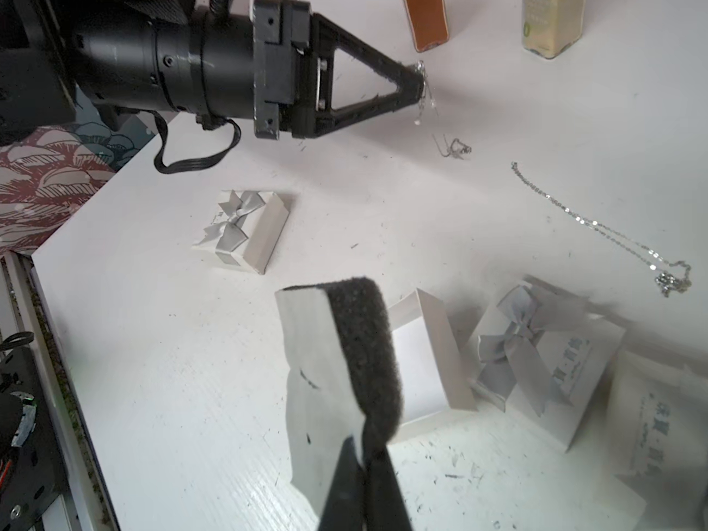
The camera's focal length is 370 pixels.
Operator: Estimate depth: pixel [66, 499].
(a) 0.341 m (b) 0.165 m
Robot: a
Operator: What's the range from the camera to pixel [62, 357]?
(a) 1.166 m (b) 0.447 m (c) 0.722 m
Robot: b
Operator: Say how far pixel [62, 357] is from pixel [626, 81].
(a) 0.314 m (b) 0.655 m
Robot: b
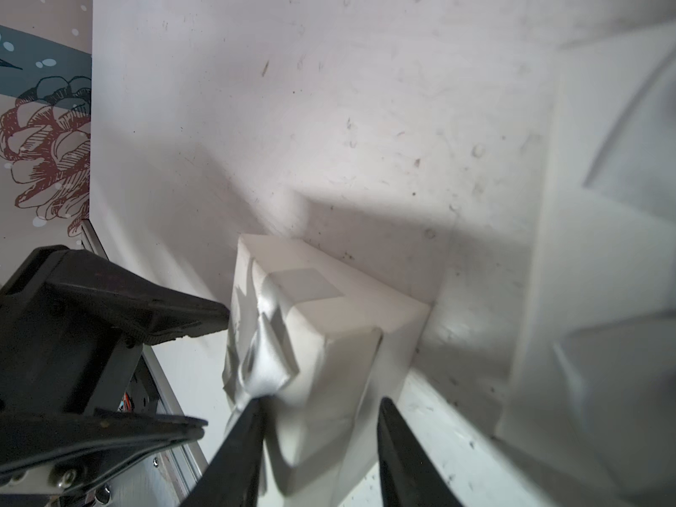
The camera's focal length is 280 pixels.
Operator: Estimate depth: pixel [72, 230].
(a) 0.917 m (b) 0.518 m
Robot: b
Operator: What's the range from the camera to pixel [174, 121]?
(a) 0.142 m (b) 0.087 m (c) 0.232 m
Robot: c
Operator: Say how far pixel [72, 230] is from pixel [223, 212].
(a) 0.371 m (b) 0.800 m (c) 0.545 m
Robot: c
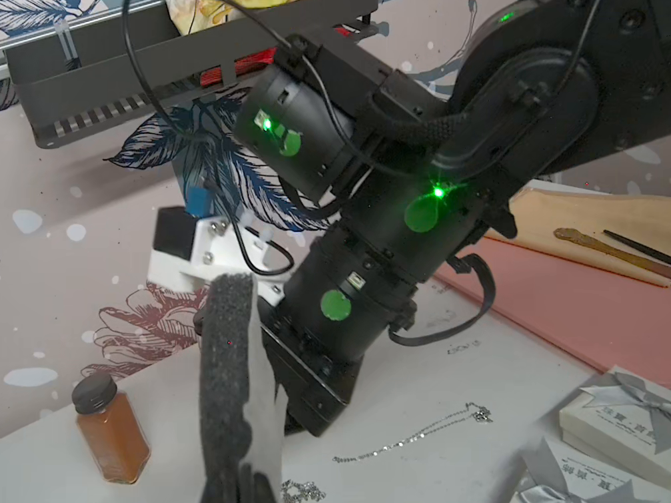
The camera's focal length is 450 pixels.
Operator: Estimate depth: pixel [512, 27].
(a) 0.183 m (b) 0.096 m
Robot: a
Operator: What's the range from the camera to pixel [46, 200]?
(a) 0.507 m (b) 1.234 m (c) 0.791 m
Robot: a
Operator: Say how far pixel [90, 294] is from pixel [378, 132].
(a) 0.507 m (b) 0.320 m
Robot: a
